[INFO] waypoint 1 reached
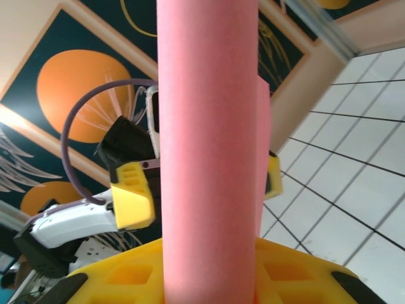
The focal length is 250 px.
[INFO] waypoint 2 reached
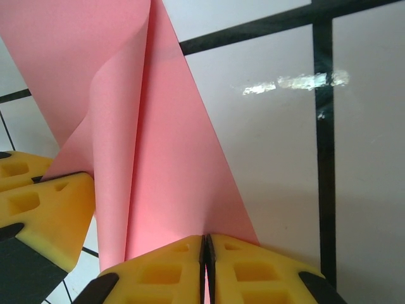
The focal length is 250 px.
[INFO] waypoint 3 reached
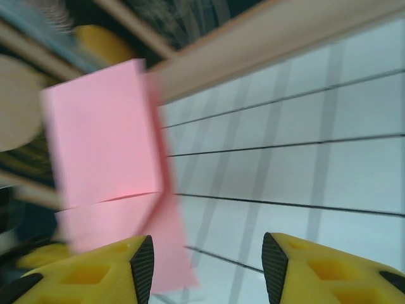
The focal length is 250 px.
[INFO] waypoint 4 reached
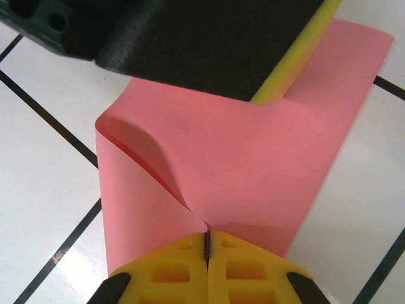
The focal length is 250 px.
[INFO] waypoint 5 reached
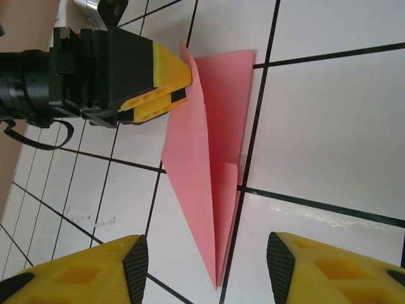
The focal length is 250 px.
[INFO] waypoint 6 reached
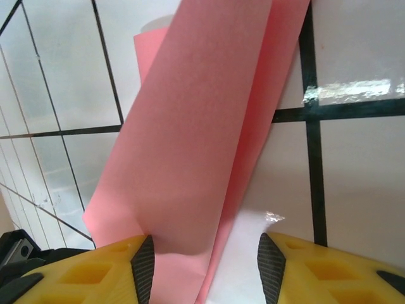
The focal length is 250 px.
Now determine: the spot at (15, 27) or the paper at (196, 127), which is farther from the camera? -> spot at (15, 27)
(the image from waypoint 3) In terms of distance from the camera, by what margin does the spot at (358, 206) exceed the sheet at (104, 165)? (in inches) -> 4.4
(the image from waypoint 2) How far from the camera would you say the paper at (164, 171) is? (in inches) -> 3.7
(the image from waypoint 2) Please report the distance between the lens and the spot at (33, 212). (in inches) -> 3.6
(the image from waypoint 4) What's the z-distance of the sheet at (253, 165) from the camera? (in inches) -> 4.0
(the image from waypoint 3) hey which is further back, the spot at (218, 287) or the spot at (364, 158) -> spot at (218, 287)
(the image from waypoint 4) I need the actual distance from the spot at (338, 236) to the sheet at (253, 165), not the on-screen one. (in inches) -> 1.6
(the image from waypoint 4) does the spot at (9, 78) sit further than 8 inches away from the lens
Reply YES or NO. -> NO.
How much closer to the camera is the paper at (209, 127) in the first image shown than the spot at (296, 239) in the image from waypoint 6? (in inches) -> 1.2
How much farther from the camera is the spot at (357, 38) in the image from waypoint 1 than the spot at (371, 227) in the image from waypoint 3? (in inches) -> 17.0
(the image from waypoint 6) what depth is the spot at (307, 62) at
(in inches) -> 2.6
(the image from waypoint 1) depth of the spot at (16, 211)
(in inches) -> 30.1
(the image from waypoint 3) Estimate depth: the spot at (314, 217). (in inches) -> 13.1
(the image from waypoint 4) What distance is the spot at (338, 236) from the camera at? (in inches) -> 3.6
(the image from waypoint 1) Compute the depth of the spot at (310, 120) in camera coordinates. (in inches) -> 28.7
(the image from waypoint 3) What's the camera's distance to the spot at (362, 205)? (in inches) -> 11.8
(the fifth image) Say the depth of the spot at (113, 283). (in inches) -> 2.5
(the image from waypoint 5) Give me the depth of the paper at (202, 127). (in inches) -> 8.6
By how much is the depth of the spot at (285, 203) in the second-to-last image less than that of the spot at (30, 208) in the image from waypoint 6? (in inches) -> 8.7
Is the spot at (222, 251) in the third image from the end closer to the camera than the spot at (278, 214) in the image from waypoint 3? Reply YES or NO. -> YES.
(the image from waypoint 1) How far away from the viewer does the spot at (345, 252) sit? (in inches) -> 16.0
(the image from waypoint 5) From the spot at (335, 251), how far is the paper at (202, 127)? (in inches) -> 6.2
